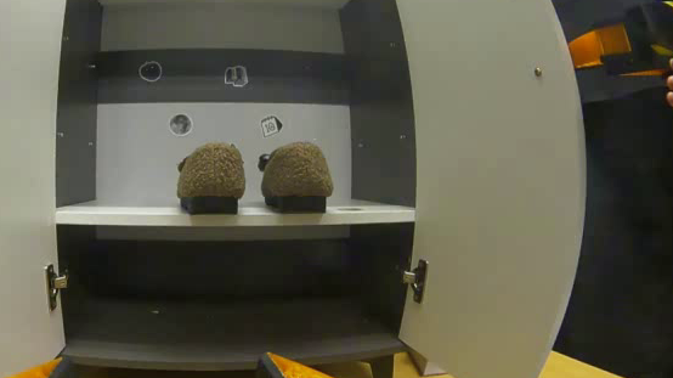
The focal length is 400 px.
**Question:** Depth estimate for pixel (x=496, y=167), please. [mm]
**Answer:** ~378mm

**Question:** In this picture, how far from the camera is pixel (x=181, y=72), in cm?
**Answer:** ~69.4cm

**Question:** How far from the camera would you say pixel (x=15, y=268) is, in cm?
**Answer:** ~27.1cm

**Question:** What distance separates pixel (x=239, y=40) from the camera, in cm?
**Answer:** ~73.4cm

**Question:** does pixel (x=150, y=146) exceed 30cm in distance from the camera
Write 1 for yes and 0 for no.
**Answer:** 1

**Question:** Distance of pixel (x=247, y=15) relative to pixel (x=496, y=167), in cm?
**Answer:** ~62.3cm

